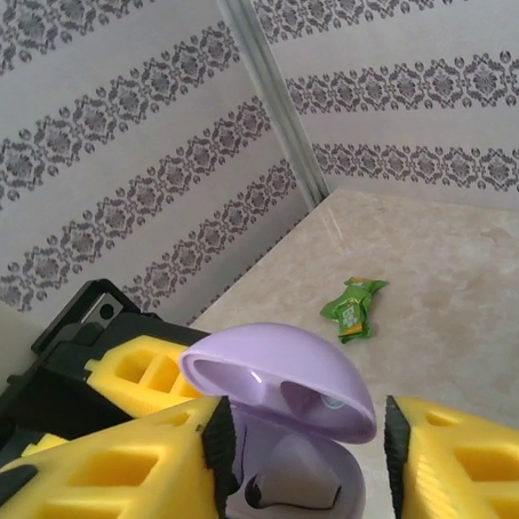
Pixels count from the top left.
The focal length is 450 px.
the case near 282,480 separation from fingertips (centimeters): 2.4
